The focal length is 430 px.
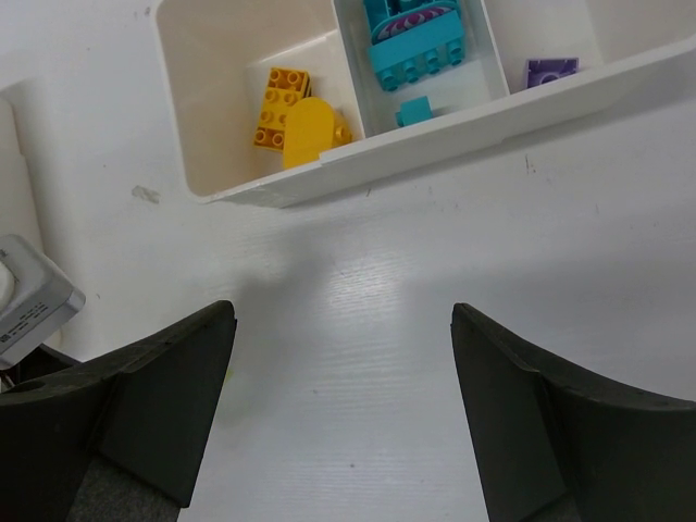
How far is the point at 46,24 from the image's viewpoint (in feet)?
1.361

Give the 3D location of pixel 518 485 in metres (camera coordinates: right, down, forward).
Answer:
(0.033, 0.047, 0.088)

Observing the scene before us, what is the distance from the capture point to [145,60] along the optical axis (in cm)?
38.5

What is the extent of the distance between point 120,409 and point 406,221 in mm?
260

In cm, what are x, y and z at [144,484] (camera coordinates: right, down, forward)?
(-4.5, 4.8, 9.0)

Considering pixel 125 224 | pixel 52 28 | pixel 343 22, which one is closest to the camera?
pixel 343 22

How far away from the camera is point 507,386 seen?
0.094 metres

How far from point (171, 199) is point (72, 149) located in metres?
0.124

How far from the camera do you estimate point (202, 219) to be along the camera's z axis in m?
0.365

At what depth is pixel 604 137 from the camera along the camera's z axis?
289 millimetres

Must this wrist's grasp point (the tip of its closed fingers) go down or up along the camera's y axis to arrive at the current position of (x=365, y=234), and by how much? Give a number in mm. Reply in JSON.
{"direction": "up", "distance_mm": 37}

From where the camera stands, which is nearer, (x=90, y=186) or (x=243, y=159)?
(x=243, y=159)

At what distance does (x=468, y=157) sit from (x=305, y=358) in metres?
0.197

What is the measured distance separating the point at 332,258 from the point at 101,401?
262mm

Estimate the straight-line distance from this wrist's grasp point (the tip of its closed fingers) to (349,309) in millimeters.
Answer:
182

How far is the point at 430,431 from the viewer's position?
0.312 metres

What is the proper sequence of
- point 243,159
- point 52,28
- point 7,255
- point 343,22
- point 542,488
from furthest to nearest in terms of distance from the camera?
point 52,28, point 243,159, point 343,22, point 7,255, point 542,488

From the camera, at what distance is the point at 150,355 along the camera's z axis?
0.096 meters

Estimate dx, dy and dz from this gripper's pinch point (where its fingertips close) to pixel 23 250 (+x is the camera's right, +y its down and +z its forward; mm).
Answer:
(-125, -22, 16)

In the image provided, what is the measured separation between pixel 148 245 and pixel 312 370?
185 millimetres

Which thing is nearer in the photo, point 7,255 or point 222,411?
point 7,255

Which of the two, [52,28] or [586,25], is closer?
[586,25]

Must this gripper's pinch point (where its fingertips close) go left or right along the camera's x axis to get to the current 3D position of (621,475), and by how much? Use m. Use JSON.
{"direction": "right", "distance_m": 0.041}

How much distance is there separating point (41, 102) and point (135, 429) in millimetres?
460

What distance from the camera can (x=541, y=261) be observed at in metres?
0.297

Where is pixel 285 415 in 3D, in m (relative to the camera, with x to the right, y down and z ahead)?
(-0.058, 0.126, 0.340)

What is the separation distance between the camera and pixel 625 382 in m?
0.281
